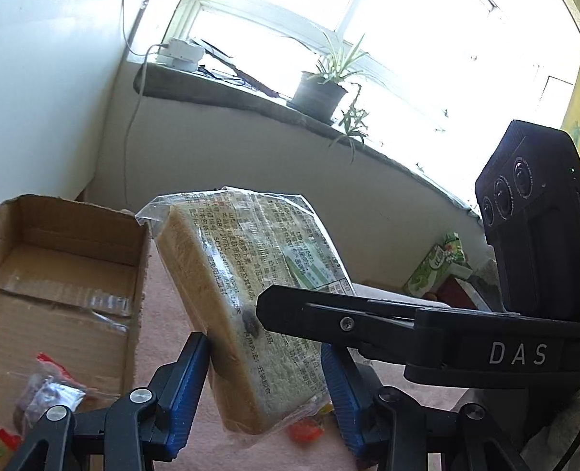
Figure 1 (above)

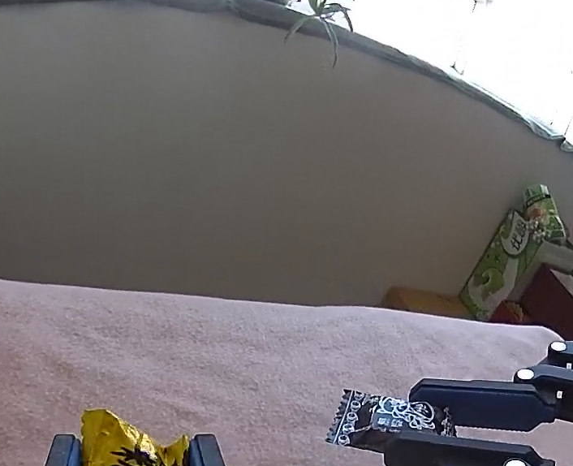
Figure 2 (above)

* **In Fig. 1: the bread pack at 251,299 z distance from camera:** 11.6 cm
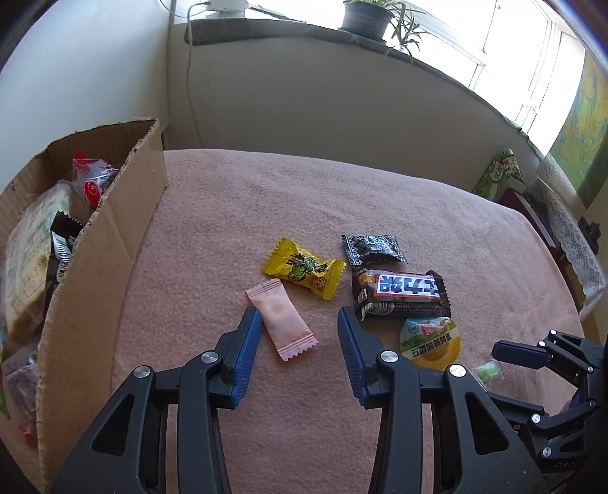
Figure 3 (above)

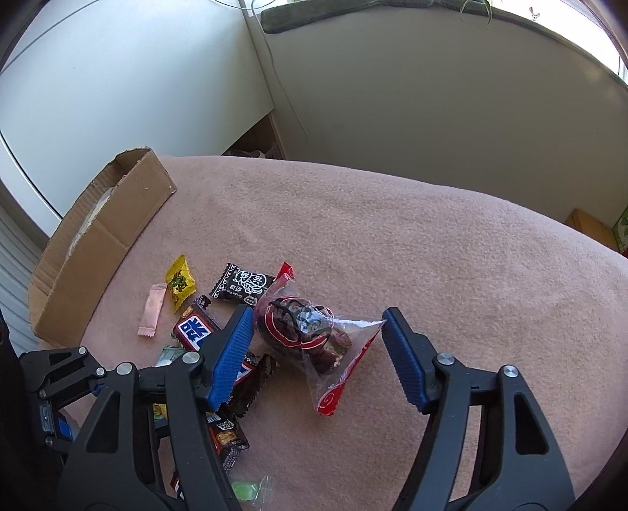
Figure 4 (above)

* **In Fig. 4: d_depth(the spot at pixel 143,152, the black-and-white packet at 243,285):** 7.7 cm
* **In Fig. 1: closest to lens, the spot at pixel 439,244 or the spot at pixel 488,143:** the spot at pixel 439,244
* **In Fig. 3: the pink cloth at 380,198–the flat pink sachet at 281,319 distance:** 16.3 cm
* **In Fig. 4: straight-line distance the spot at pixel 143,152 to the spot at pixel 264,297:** 25.9 cm
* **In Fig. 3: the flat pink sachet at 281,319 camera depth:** 12.5 cm
